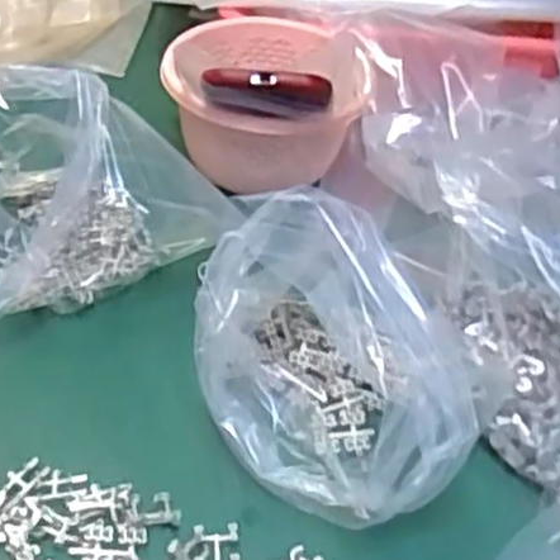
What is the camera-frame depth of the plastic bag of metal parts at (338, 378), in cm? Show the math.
Edge pixels: (225, 232), (424, 506)
Actual size across the line of sight ≈ 17.1 cm
Size in the image = √((424 - 225)² + (506 - 232)²) = 339 px
Focal length ≈ 900 px
Depth = focal length · actual size / size in the image = 900 · 17.1 / 339 = 45.4 cm
